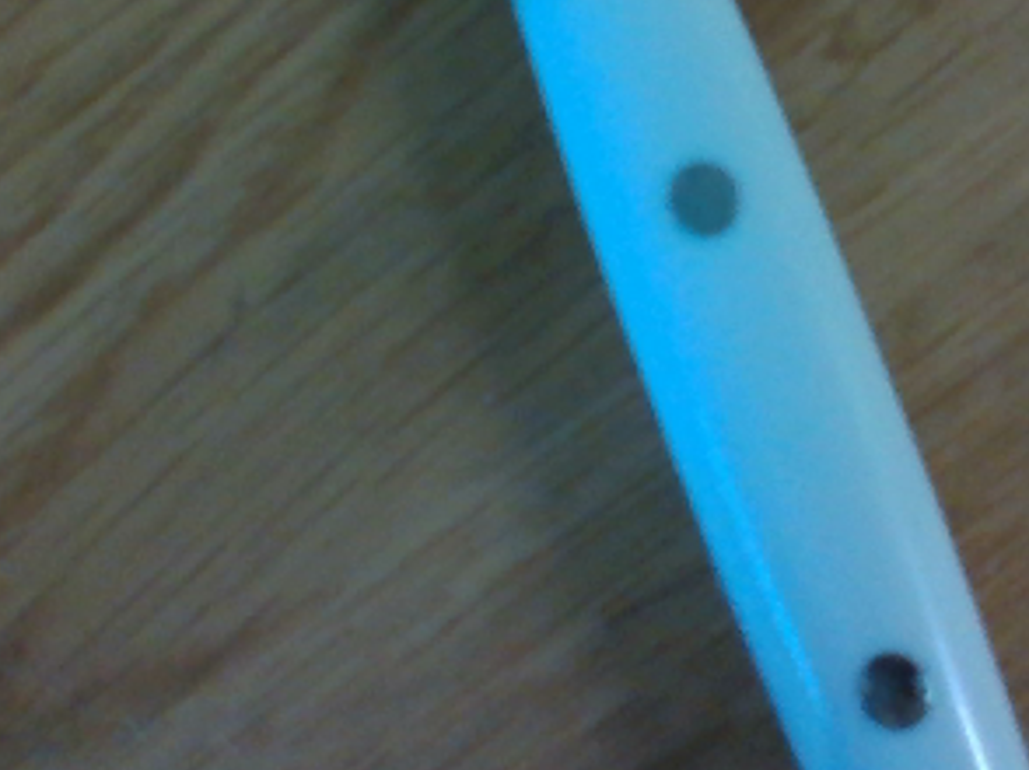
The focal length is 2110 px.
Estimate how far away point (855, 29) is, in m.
0.16
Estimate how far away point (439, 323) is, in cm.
16.1
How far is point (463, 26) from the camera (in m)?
0.16
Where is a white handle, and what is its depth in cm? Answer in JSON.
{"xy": [743, 320], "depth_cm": 14.5}
